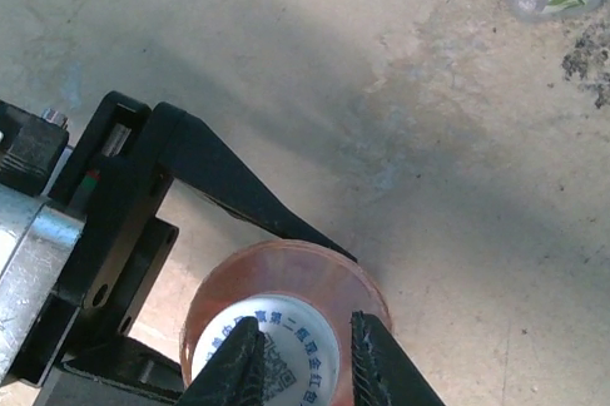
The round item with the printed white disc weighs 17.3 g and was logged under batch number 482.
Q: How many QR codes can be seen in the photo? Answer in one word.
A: One
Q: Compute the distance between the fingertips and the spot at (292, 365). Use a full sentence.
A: From the fingertips, the distance to the spot at (292, 365) comes to 0.009m.
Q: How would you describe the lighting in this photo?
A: The lighting is uneven, with soft shadows falling across parts of the floor.
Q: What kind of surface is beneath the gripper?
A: It is a worn, stained beige surface that looks like a bare concrete floor.
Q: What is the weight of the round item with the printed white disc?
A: 17.3 g
